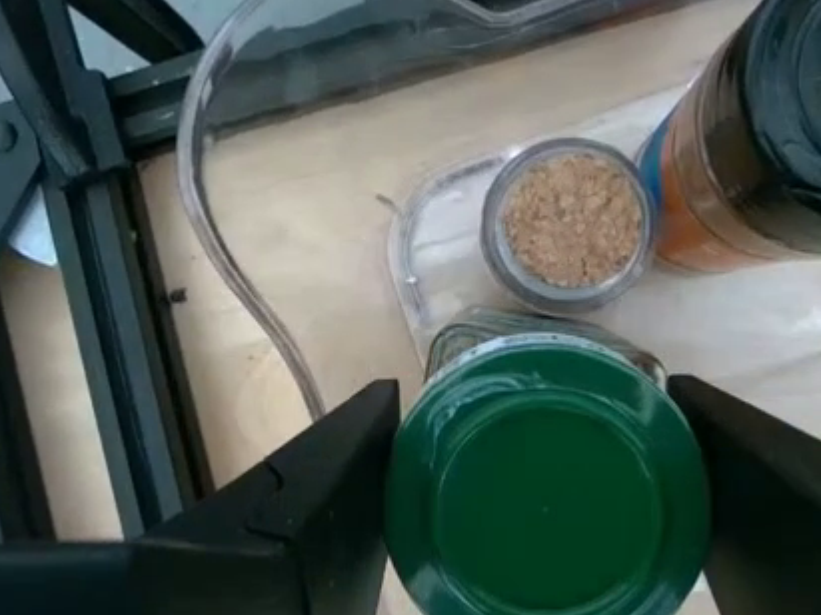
1. How big is the gap between the gripper tips and the green-lidded jar at (548,498)?
Approximately 30 mm.
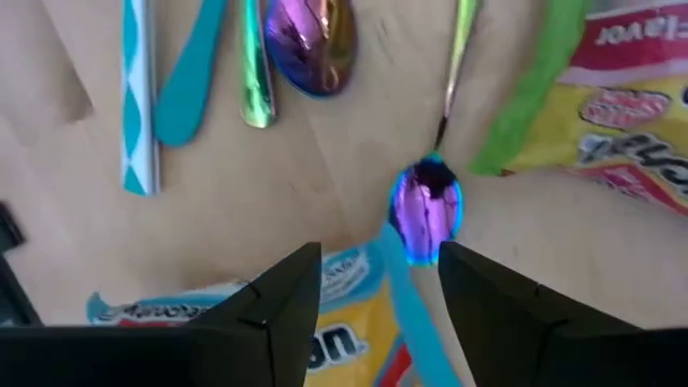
2. How big is the gap between the gripper tips and the spoon at (309,25)?
Approximately 78 mm.
